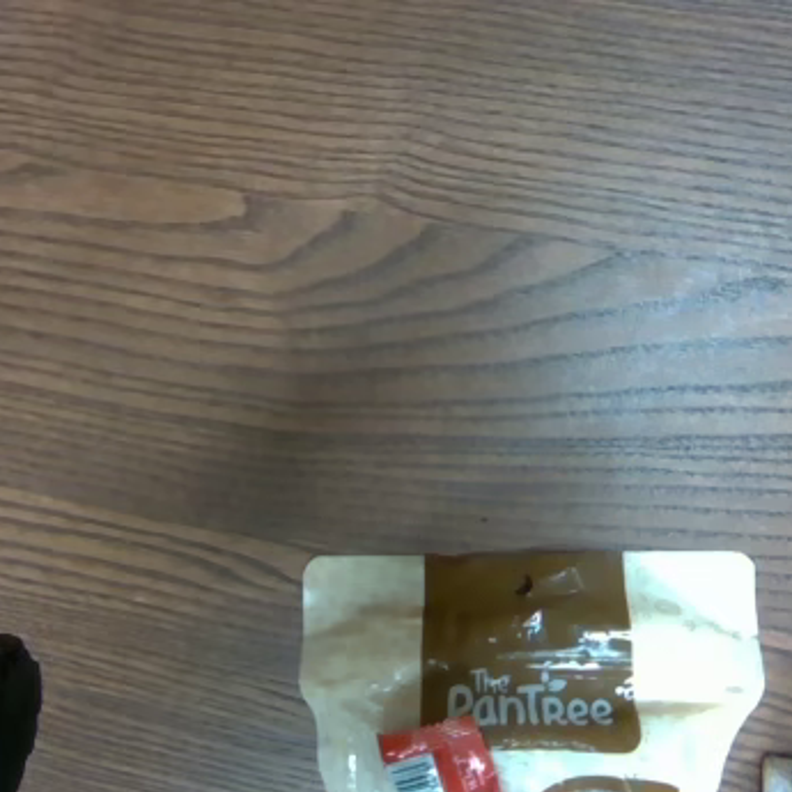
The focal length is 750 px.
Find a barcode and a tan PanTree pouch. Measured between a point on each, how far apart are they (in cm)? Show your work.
Barcode: pixel (412, 772), depth ≈ 23.9 cm
Tan PanTree pouch: pixel (586, 646), depth ≈ 24.8 cm
Gap in the image plane ≈ 6.9 cm
Depth gap = 24.8 - 23.9 = 0.9 cm
Total distance = sqrt(gap in the image plane^2 + depth gap^2) = sqrt(6.9^2 + 0.9^2) = 7.0 cm
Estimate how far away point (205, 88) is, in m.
0.27
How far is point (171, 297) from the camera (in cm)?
27.2
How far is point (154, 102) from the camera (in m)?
0.27
